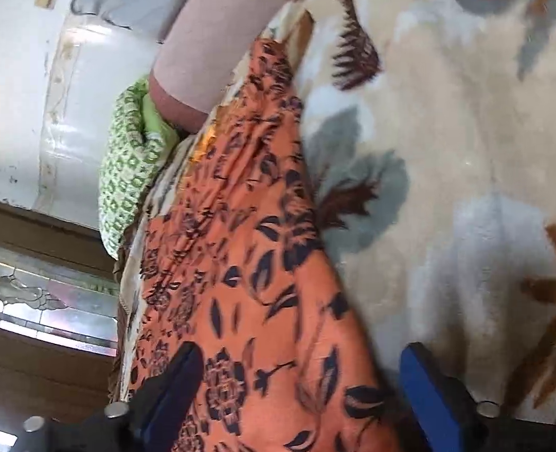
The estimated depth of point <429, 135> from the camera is 0.131 m.
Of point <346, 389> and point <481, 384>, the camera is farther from point <346, 389>.
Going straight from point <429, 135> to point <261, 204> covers 0.134 m.
